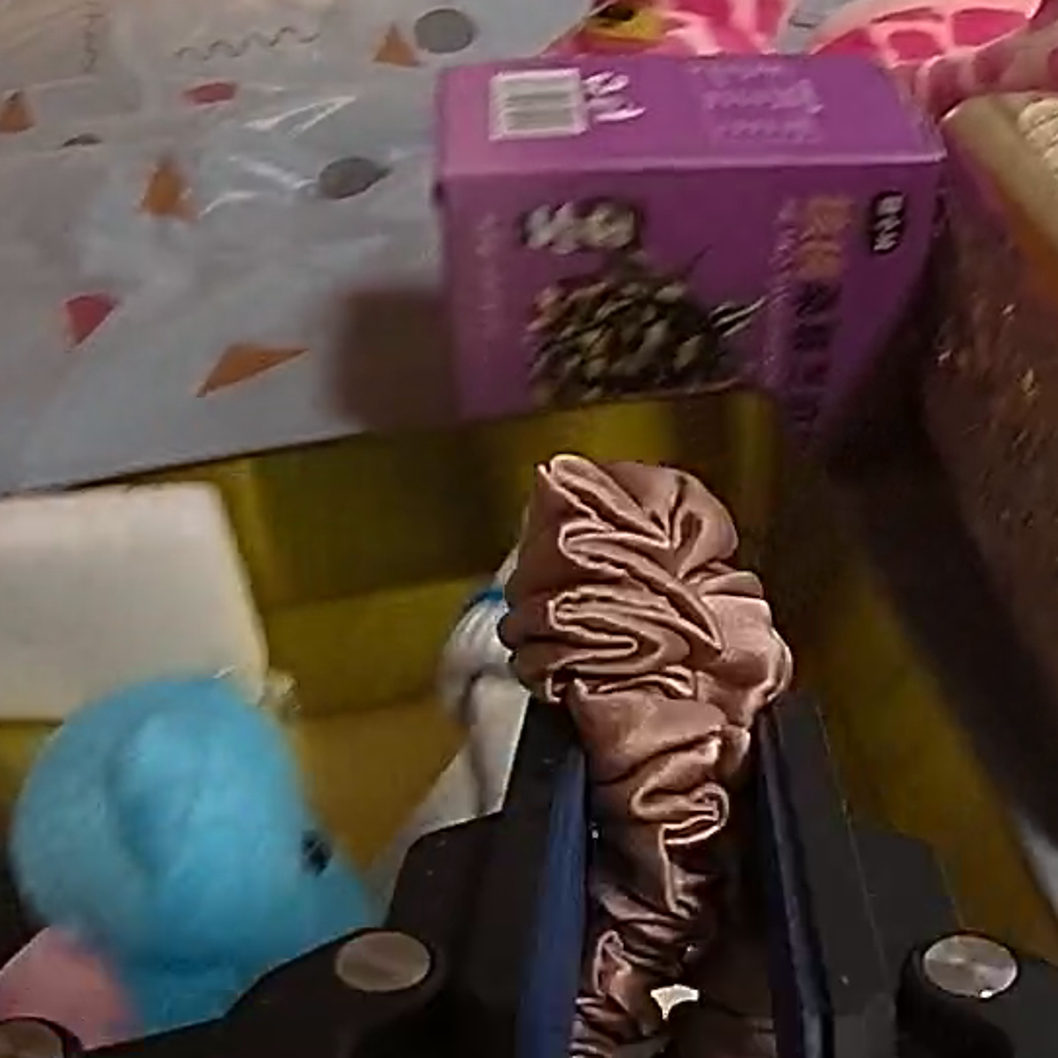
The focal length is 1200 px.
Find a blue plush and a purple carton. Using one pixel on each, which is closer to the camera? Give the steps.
Blue plush: at (180, 842), depth ≈ 17.2 cm
Purple carton: at (677, 248), depth ≈ 27.7 cm
Compare the depths: 17.2 < 27.7
Answer: blue plush
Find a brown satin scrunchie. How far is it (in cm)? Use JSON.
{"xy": [657, 677], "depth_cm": 11.5}
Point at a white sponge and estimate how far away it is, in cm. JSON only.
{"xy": [92, 589], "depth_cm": 23.7}
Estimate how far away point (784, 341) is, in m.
0.300
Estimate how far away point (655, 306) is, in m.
0.287
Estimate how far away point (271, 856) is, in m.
0.186
